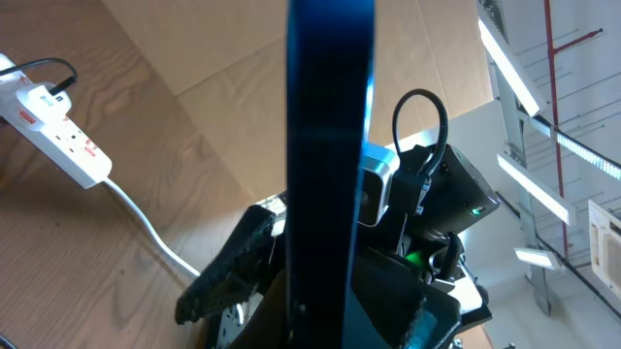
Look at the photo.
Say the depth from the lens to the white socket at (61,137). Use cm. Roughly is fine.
The depth is 45cm.

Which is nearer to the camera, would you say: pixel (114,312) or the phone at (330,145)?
Closer: the phone at (330,145)

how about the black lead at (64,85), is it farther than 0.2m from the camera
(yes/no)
yes

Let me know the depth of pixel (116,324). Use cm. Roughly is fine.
The camera is 43cm from pixel (116,324).

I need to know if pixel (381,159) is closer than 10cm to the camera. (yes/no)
no

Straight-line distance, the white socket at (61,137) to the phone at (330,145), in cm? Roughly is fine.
Best guess: 54cm.

